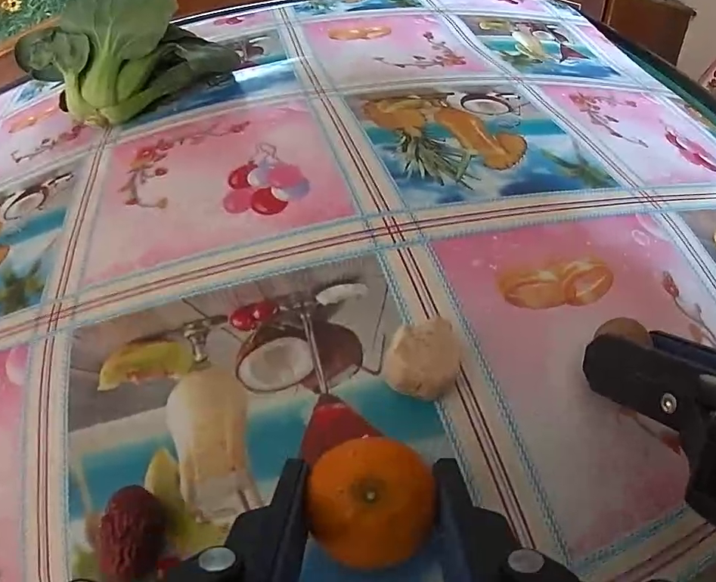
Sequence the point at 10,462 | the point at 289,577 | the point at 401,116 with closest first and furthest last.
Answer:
the point at 289,577 < the point at 10,462 < the point at 401,116

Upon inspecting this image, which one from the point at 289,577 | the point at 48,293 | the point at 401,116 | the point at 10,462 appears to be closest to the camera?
the point at 289,577

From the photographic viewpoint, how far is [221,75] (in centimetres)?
31.9

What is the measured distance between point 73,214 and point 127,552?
185mm

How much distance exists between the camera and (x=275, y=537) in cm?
8.1

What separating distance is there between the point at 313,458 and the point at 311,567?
3.2 centimetres

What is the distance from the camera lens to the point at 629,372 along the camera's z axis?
113mm

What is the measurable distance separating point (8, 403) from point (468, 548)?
0.171 metres

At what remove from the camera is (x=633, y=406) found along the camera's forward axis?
0.111 metres

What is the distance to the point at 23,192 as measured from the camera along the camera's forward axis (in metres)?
0.238

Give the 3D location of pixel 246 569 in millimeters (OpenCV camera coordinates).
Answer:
(-21, 49, 71)

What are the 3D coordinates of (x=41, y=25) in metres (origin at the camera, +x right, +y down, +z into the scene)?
(-0.211, -0.191, 0.223)

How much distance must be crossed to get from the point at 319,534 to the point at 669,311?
16.4 cm

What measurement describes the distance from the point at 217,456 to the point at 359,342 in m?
0.060

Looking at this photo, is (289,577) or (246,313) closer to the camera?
(289,577)

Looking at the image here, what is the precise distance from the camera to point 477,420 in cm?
13.6

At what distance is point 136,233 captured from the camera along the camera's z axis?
0.198m

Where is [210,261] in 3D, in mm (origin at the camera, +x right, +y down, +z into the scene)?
(-60, -13, 183)

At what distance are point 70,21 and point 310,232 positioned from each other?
0.235 metres

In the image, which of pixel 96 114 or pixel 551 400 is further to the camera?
pixel 96 114

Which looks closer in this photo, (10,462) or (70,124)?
(10,462)

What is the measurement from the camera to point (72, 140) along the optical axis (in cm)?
27.4

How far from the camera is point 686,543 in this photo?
0.103m
